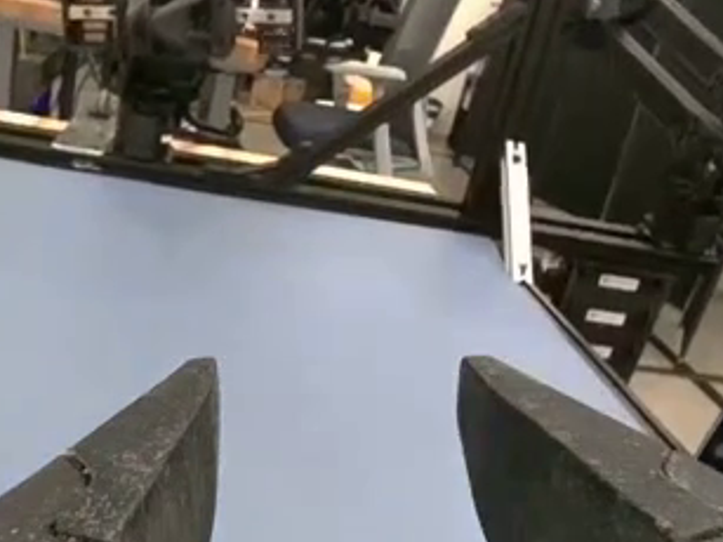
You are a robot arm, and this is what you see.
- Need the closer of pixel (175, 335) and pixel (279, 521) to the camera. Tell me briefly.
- Between pixel (175, 335) and pixel (279, 521), the one more in the foreground is pixel (279, 521).
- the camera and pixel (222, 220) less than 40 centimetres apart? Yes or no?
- no
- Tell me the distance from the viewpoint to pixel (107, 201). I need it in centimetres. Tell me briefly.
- The distance from the camera to pixel (107, 201) is 67.5 centimetres.
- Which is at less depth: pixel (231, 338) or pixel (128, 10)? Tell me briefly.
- In the comparison between pixel (231, 338) and pixel (128, 10), the closer to the camera is pixel (231, 338).
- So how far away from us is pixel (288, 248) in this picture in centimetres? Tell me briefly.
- Measured from the camera, pixel (288, 248) is 67.3 centimetres away.
